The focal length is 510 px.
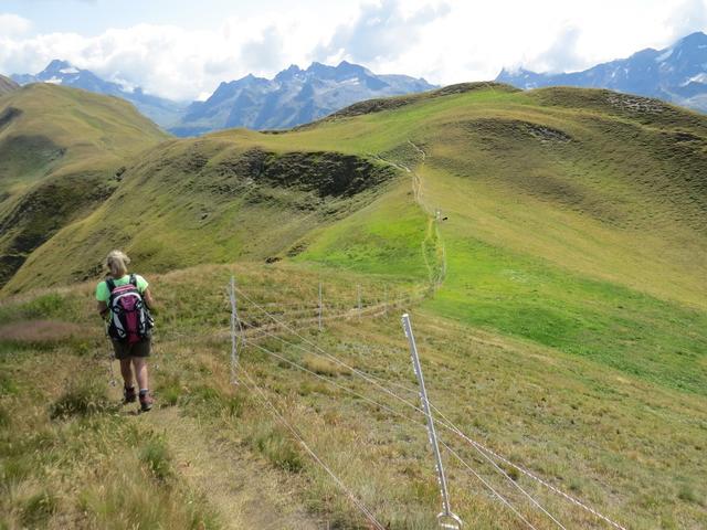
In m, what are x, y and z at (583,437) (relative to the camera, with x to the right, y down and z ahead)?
(6.93, 5.21, 15.39)

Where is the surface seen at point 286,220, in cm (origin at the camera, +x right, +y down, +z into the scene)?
(-1023, -685, 7825)

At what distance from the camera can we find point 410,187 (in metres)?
64.7

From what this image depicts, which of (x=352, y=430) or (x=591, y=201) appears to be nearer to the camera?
(x=352, y=430)

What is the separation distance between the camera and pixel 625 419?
18.4m

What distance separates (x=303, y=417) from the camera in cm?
880

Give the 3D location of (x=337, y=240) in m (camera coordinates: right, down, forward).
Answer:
(-1.63, -2.54, 52.16)

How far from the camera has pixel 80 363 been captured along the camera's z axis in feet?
35.9

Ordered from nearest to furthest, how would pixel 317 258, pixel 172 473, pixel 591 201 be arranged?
1. pixel 172 473
2. pixel 317 258
3. pixel 591 201

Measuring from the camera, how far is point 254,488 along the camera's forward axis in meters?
6.28

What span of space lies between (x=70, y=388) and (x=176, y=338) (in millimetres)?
7771

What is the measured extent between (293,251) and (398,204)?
505 inches

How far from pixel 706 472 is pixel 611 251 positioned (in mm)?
44772

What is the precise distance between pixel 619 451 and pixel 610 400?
6.78 m

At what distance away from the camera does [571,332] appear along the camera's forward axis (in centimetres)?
3002

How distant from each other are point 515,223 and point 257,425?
174ft

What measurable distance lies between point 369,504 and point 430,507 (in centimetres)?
79

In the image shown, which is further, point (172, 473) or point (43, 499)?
point (172, 473)

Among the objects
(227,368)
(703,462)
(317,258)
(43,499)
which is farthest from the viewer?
(317,258)

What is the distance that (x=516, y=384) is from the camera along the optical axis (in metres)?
19.4

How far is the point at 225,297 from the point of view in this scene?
20859 mm

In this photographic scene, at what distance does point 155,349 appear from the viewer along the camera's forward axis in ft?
44.0

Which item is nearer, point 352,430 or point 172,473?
point 172,473
